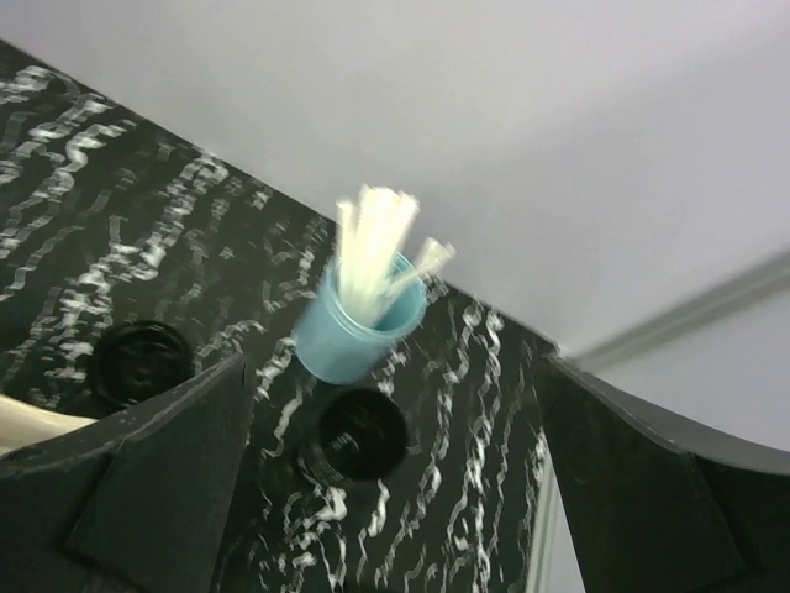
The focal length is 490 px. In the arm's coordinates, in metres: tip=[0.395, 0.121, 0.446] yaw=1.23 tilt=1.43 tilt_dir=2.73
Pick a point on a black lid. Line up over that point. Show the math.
Black lid: at (141, 358)
Going straight down, the gripper lands at: (227, 523)
Gap right in the image ≈ -0.111 m
Gap up in the image ≈ 0.133 m
Image right, in the arm's axes = (cos(yaw), sin(yaw)) = (cos(1.23), sin(1.23)) = (0.334, 0.942)
Image up, in the arm's axes = (-sin(yaw), cos(yaw)) = (-0.942, 0.334)
Move = gap right × image right + gap up × image up = -0.111 × (0.334, 0.942) + 0.133 × (-0.942, 0.334) = (-0.162, -0.060) m
New position = tip + move = (0.395, 0.121) + (-0.162, -0.060) = (0.233, 0.061) m
Distance to move = √((-0.162)² + (-0.060)²) = 0.173 m
Lined up before moving (within 0.02 m)? 0.173 ≥ 0.02, so no
